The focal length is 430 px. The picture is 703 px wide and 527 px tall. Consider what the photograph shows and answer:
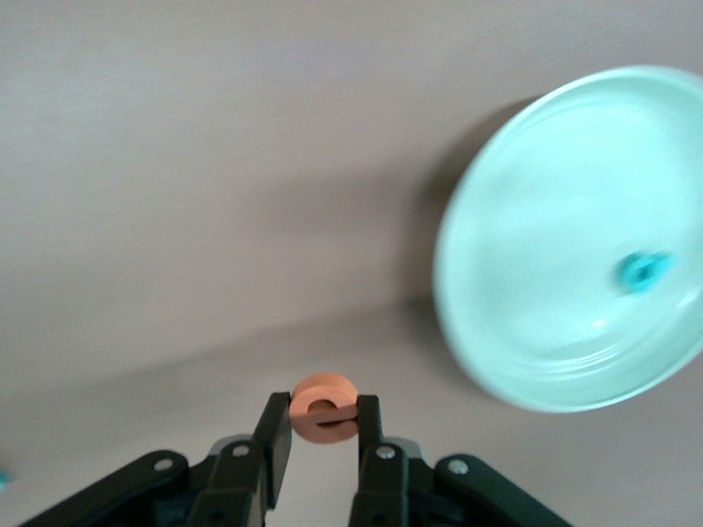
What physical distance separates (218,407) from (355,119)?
18.6 cm

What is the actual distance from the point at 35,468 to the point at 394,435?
0.22 meters

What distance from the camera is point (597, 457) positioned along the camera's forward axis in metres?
0.31

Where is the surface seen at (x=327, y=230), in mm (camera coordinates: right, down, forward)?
(-15, -19, 236)

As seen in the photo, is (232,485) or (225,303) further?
(225,303)

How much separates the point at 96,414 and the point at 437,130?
0.25m

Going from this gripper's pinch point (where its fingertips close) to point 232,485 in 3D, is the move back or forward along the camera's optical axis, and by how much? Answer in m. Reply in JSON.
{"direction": "back", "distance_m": 0.061}

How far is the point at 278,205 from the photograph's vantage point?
22.8 cm

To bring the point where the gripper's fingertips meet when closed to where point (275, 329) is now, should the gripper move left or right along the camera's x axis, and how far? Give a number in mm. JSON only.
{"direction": "left", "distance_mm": 35}

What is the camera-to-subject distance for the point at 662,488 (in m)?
0.33

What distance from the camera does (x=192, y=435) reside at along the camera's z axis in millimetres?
259

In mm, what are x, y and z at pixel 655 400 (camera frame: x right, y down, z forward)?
(218, 98, 305)

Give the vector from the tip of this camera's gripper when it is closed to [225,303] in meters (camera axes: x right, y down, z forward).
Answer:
(-0.061, -0.038, 0.075)

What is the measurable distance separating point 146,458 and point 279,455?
0.04m

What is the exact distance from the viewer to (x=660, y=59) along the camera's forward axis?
0.778 feet

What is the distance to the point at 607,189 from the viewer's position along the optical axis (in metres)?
0.25

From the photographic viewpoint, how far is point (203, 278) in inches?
9.17

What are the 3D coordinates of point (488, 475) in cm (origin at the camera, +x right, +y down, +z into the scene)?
(3.4, 5.3, 10.6)

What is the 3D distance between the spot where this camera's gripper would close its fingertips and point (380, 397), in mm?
113

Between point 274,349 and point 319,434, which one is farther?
point 274,349

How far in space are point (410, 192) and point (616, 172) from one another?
0.408 feet

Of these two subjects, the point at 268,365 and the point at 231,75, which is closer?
the point at 231,75

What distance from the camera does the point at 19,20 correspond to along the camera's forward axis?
7.42 inches

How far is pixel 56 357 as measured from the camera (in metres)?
0.23

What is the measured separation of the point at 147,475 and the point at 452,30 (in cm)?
23.0

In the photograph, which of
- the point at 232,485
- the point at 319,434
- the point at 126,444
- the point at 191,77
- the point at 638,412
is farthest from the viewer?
the point at 638,412

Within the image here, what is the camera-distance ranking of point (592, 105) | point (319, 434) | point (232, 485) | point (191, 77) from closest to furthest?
point (232, 485) < point (319, 434) < point (191, 77) < point (592, 105)
